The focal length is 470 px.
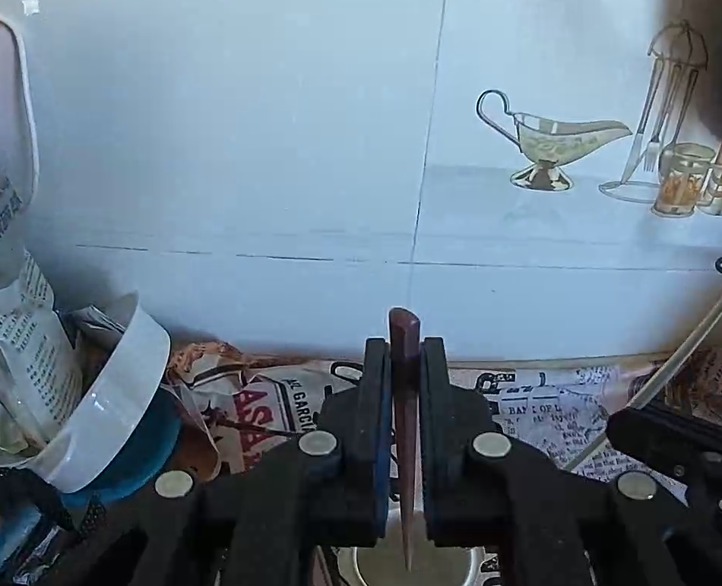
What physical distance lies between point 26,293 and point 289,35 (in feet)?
0.935

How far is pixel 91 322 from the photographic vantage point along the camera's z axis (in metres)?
0.346

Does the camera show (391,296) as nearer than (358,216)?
No

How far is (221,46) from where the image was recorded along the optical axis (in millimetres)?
288

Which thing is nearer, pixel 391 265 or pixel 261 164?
pixel 261 164

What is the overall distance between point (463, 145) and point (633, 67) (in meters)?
0.152

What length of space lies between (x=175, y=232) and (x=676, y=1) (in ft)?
1.512

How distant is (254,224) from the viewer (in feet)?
1.262

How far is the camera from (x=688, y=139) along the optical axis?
31.7 centimetres

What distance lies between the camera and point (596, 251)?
39.7 cm

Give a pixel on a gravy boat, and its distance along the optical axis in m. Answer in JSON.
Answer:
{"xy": [559, 142], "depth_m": 0.329}

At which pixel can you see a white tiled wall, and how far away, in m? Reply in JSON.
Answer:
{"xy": [255, 89], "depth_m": 0.309}

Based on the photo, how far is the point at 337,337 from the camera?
466 millimetres

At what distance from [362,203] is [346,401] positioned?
0.949ft

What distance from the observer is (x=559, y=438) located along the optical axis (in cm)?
46.0

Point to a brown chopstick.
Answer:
[405, 431]

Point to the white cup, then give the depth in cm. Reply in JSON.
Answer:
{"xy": [413, 583], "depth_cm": 28.4}

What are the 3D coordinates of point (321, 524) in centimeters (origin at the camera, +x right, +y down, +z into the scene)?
(-0.7, 3.8, 7.1)

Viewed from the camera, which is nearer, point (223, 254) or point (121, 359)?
point (121, 359)

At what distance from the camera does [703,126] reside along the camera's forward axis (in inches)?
12.07

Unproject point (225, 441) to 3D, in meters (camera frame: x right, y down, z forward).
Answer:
(-0.140, 0.154, 0.451)
